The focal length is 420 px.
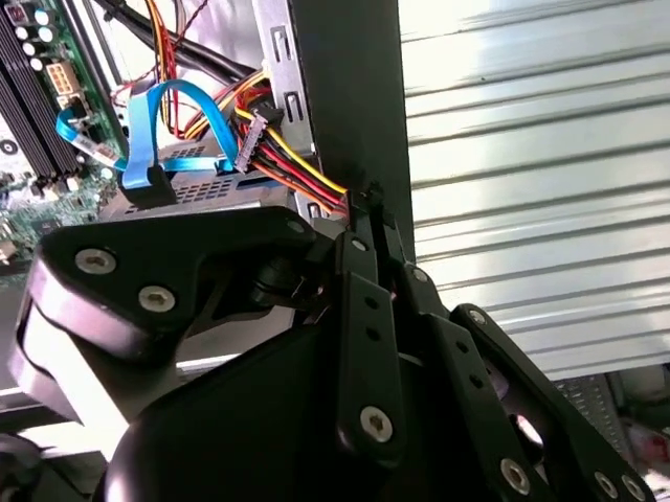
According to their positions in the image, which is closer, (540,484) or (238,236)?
(540,484)

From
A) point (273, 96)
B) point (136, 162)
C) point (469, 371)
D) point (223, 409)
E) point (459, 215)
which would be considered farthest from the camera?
point (459, 215)

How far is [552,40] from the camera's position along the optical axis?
307 millimetres

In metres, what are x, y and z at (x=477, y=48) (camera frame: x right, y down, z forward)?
(0.108, -0.150, 0.308)

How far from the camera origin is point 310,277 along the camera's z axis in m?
0.11

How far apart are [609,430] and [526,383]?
2.304 ft

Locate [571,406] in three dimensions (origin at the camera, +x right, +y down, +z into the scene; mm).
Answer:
(56, 37, 97)

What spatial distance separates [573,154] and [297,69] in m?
0.30

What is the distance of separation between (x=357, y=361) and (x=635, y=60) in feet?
1.23

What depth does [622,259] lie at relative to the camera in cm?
42.3

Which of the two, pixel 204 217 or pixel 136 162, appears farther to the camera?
pixel 136 162

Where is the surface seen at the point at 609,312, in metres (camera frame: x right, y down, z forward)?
(0.309, 0.071, 0.459)

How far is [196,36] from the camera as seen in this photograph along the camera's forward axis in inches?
11.28

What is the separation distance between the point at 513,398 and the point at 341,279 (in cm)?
5.3

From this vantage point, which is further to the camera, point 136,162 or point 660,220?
point 660,220

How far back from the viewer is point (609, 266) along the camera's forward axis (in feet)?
1.40

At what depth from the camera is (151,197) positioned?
0.14m

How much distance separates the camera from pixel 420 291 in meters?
0.12

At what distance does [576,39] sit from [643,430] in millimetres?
604

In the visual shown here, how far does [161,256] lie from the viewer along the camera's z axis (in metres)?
0.08

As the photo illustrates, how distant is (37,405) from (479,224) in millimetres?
363

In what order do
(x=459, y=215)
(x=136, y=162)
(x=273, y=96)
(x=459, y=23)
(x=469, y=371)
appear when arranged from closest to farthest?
1. (x=469, y=371)
2. (x=136, y=162)
3. (x=273, y=96)
4. (x=459, y=23)
5. (x=459, y=215)

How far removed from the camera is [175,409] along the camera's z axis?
0.198ft
